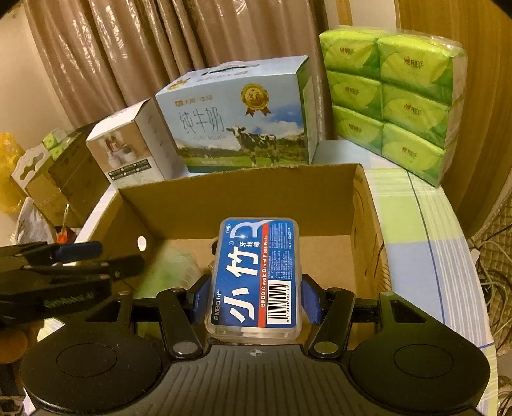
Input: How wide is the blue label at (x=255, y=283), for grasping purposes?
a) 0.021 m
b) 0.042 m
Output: b
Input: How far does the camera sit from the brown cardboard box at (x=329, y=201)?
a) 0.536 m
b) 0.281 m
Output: b
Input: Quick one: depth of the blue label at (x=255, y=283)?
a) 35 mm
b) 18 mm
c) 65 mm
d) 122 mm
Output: d
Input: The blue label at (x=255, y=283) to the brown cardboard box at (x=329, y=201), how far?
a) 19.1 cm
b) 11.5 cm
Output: a
